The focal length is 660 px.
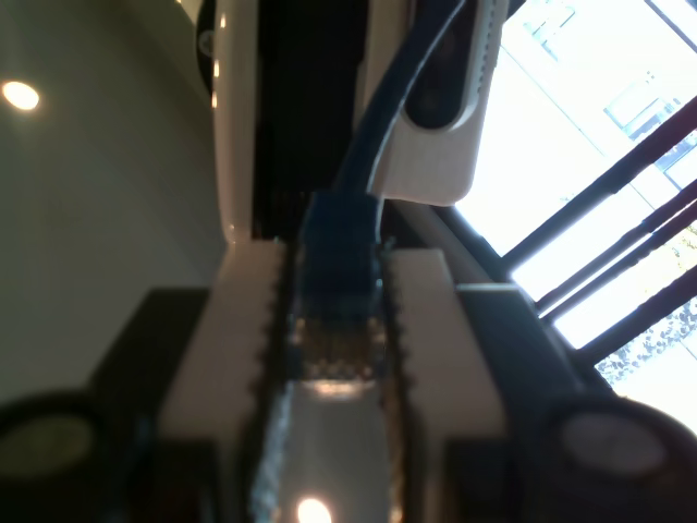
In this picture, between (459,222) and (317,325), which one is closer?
(317,325)

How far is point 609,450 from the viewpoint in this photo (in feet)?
0.219

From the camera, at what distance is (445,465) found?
7.3 cm

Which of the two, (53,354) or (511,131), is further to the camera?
(511,131)

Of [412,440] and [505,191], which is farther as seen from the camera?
[505,191]

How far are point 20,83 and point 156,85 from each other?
44.6 centimetres

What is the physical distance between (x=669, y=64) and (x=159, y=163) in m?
1.811

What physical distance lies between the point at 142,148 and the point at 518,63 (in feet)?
4.758

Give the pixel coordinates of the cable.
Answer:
[375,119]

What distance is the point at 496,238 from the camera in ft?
8.684

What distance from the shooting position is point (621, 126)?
2.434 metres

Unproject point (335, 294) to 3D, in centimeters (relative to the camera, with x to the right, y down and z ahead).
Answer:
(-0.2, 0.5, 10.8)

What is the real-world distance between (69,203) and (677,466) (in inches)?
86.72

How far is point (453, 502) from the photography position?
69 millimetres

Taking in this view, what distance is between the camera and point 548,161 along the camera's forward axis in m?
2.530

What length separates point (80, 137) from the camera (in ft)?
7.014

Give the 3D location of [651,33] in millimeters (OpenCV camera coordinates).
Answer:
(1080, -821, 2361)

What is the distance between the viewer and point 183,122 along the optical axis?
2370 millimetres
